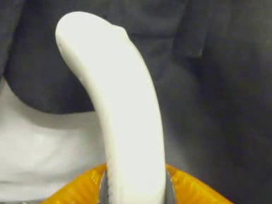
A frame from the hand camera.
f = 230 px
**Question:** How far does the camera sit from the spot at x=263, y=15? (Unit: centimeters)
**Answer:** 32.7

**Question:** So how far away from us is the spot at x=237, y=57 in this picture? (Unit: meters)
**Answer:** 0.378

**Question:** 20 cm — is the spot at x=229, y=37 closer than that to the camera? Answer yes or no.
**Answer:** no

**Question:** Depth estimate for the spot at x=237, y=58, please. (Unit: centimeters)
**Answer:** 37.9

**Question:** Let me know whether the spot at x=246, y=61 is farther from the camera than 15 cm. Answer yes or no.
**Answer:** yes

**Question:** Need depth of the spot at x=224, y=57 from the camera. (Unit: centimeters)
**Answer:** 39.8

